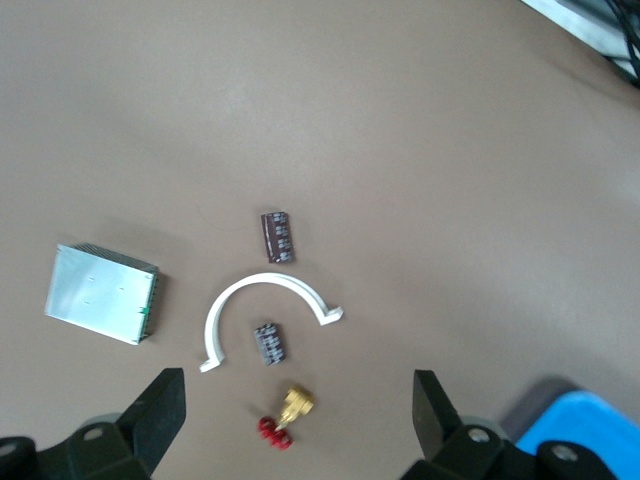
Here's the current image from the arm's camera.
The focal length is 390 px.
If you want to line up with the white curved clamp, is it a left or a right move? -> right
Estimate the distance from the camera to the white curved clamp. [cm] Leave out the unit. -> 48.3
